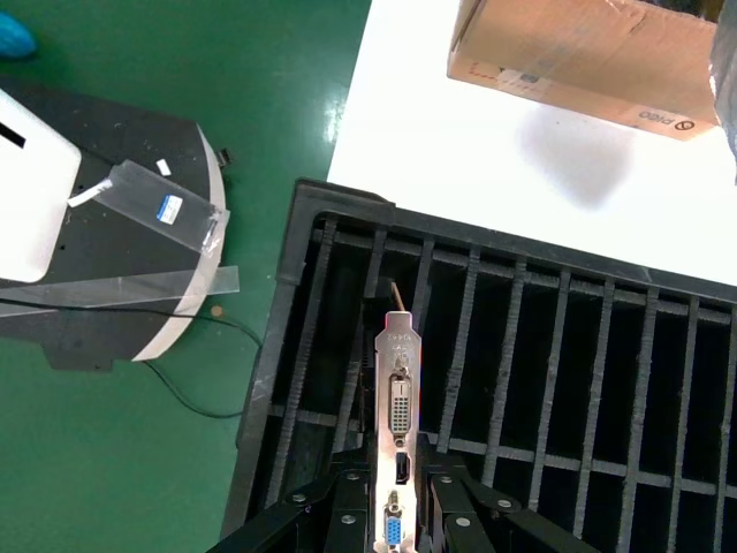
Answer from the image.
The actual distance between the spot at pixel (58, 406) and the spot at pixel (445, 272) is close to 42.6 in.
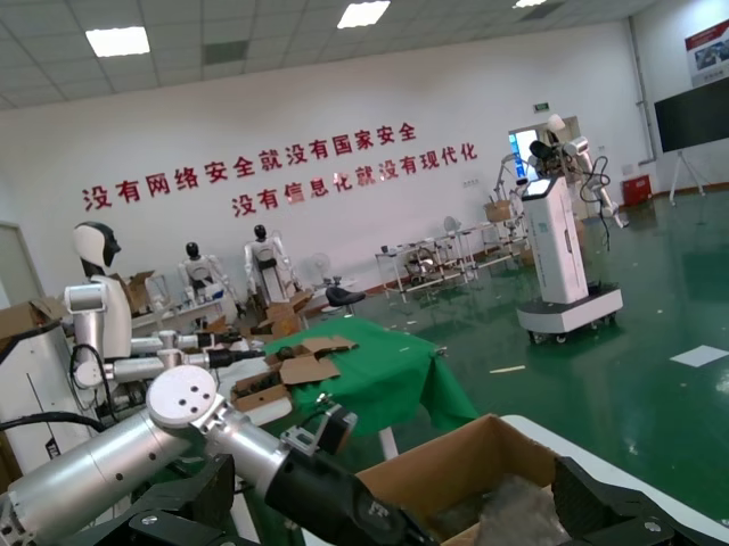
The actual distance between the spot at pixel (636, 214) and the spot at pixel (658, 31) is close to 116.2 in.
